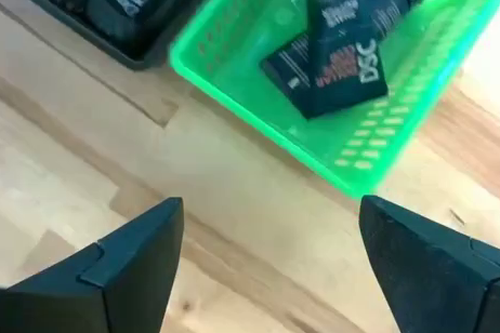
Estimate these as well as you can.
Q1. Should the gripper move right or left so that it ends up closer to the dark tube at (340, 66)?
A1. right

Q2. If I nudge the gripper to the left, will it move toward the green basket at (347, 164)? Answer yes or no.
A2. no

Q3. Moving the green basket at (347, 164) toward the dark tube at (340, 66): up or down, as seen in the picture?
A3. up

